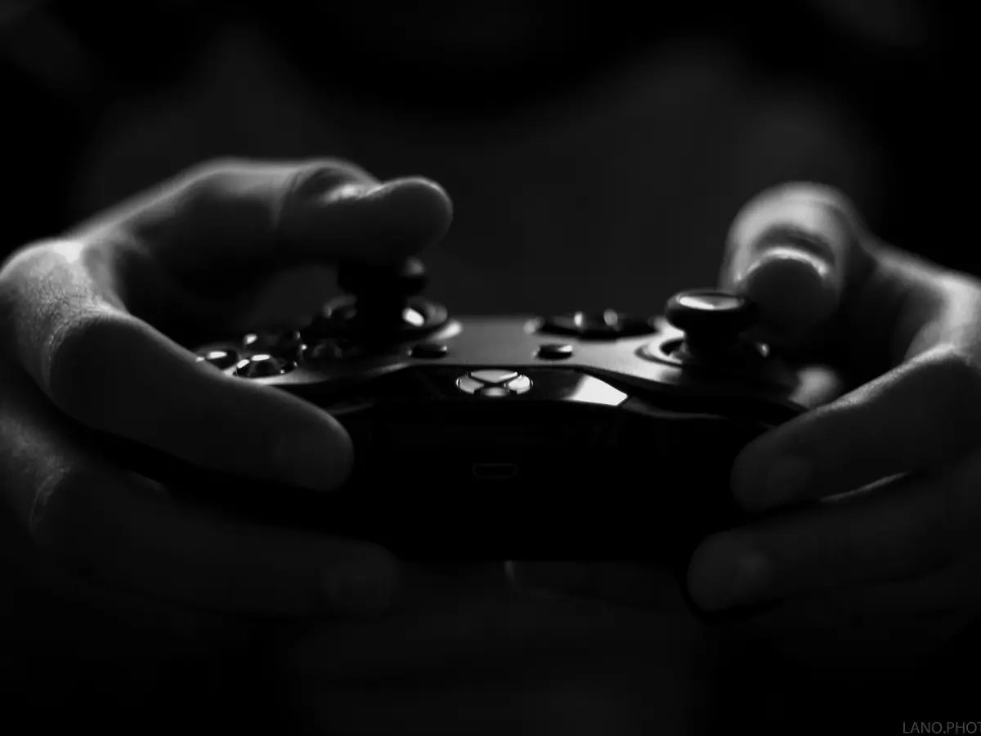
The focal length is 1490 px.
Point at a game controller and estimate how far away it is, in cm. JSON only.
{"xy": [515, 421], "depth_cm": 30.1}
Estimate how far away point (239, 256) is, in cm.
39.4
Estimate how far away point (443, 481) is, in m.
0.30
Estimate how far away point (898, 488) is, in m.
0.32
